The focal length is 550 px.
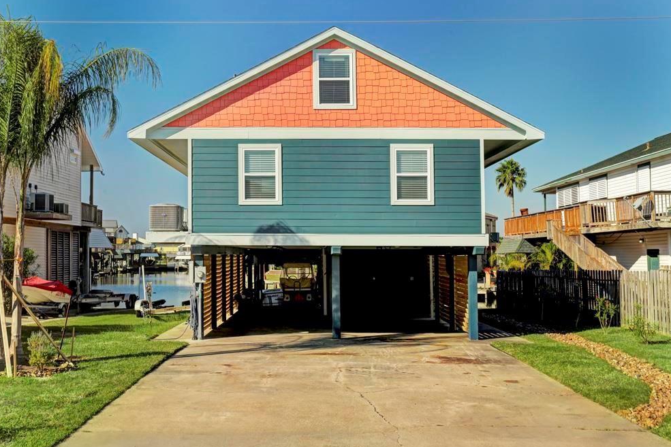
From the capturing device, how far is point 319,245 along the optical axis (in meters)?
13.6

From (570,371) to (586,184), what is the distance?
2251cm

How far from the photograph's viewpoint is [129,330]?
1552 cm

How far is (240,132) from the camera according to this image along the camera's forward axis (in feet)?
45.0

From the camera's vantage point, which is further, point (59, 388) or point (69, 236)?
point (69, 236)

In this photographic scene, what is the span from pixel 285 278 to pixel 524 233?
13.3m

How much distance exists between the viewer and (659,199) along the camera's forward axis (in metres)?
21.6

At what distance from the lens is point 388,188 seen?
1380 cm

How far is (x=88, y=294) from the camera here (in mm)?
23620

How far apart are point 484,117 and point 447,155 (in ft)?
4.71

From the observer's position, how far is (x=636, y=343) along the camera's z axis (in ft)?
42.6

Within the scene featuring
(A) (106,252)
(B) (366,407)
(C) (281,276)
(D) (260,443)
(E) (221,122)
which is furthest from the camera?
(A) (106,252)

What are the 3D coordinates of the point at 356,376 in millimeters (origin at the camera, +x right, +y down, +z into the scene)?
(375, 2721, 9759)

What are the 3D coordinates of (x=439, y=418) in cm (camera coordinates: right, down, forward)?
(137, 259, 729)

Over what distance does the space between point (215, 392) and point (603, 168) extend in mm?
24419

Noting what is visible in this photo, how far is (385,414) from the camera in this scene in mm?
7441

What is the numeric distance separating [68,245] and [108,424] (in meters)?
23.1

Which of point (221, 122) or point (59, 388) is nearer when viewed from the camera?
point (59, 388)

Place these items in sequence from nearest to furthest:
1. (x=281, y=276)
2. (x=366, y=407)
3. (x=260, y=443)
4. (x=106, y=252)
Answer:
(x=260, y=443)
(x=366, y=407)
(x=281, y=276)
(x=106, y=252)

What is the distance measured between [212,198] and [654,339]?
1128 cm

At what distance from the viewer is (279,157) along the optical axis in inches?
541

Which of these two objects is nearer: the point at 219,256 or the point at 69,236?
the point at 219,256

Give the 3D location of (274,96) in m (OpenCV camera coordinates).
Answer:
(-1.53, -3.22, 13.92)
